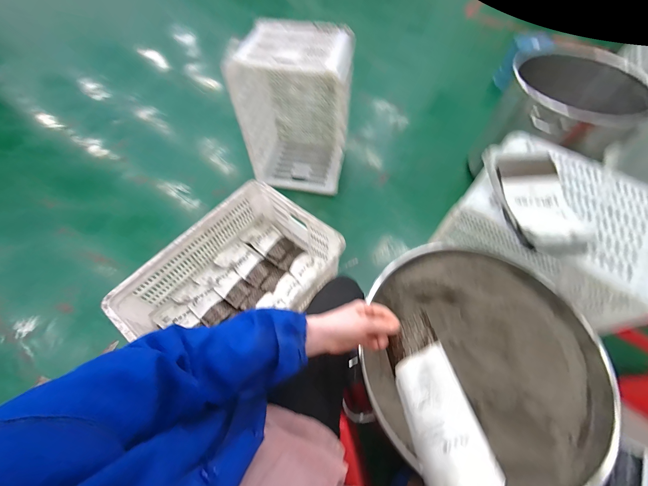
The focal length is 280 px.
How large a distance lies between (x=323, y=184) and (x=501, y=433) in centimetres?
121.6

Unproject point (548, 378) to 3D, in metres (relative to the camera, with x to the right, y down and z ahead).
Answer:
(0.505, 0.305, 0.627)

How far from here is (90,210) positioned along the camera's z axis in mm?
1328

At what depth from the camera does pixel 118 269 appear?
4.150ft

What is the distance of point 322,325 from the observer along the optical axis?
436 mm

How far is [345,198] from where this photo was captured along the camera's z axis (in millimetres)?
1488

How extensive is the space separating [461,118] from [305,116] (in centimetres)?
117.4

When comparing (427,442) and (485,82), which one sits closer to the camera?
(427,442)

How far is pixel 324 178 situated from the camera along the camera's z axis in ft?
4.968

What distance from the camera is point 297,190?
1.507m

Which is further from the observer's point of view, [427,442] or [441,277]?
[441,277]

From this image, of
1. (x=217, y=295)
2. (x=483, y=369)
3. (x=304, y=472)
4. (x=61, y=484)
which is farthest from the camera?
(x=217, y=295)

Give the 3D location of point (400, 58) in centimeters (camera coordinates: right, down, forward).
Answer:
(60.1, -144.8, 218.8)

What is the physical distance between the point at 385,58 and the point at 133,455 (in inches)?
101.68

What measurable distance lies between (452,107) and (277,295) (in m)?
1.893

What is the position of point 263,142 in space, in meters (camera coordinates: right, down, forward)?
(-0.324, -0.537, 1.482)

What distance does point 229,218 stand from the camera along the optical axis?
1039mm

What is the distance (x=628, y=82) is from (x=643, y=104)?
11.9 centimetres

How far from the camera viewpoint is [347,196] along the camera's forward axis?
1.494 metres

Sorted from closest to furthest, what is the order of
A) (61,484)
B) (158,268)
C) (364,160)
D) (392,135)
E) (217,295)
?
(61,484) → (158,268) → (217,295) → (364,160) → (392,135)

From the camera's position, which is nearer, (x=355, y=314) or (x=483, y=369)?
(x=355, y=314)

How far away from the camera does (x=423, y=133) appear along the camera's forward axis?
201.9 cm

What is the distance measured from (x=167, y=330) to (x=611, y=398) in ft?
2.681
